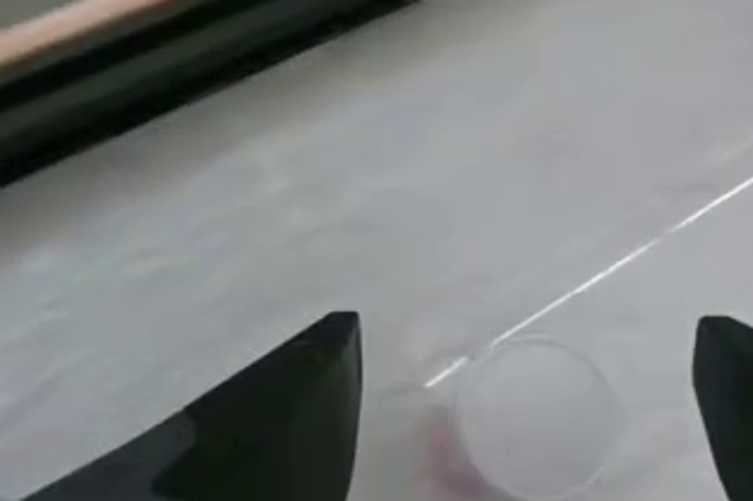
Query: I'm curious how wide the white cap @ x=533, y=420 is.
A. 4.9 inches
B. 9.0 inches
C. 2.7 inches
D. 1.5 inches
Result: D
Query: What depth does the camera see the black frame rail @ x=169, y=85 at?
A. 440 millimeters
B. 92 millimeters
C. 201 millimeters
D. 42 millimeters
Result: C
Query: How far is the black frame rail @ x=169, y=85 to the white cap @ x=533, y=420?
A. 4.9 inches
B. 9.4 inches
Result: A
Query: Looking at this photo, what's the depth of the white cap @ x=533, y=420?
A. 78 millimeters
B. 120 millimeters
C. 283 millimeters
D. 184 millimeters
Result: D
